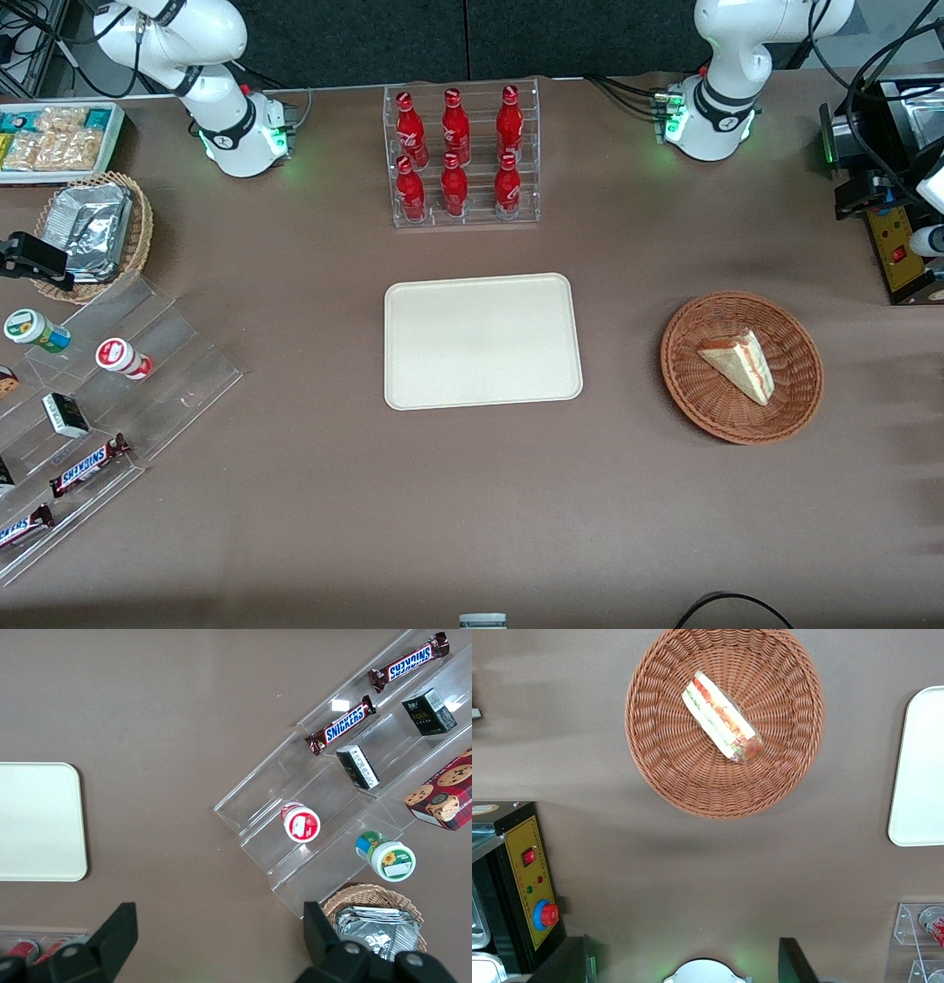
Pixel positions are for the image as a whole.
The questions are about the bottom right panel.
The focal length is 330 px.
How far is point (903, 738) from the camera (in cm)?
52.9
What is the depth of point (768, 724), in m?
0.52
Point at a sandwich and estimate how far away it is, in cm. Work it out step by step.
Pixel: (722, 717)
Edges: (705, 732), (736, 706)
Apparent size = √((736 - 705)² + (732 - 706)²) = 40 px
Physical size ≈ 5.2 cm
Distance from the camera = focal length × physical size / apparent size = 330 × 5.2 / 40 = 42.9 cm
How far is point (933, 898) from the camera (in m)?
0.64
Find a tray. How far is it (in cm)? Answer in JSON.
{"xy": [935, 765], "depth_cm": 54.5}
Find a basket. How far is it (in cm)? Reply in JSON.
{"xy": [663, 765], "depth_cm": 54.4}
